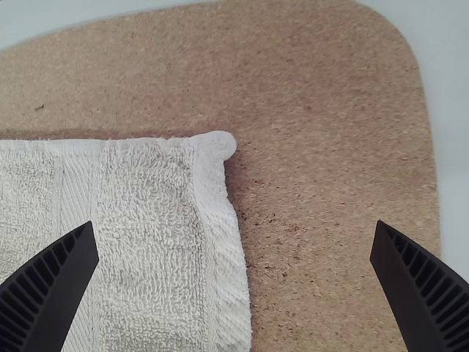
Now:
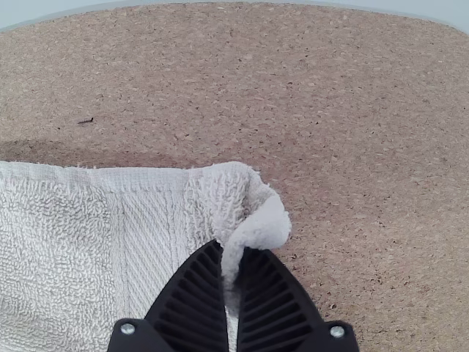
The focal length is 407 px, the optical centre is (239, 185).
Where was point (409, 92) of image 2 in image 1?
[272, 55]
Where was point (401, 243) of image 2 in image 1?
[262, 183]
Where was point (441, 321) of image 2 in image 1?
[318, 263]
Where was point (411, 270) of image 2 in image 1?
[275, 209]
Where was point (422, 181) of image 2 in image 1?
[284, 128]
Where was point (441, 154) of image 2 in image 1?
[305, 103]
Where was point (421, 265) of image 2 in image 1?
[286, 203]
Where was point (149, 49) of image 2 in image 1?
[80, 54]
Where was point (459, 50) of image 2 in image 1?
[333, 12]
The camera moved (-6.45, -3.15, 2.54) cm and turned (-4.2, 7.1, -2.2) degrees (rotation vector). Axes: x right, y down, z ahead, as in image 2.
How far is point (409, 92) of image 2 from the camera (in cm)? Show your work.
In image 1: (272, 55)
Lens distortion: too large to triangulate
Depth ≈ 13.0 cm
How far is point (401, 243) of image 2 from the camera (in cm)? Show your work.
In image 1: (262, 183)
Lens distortion: too large to triangulate
Depth ≈ 12.6 cm
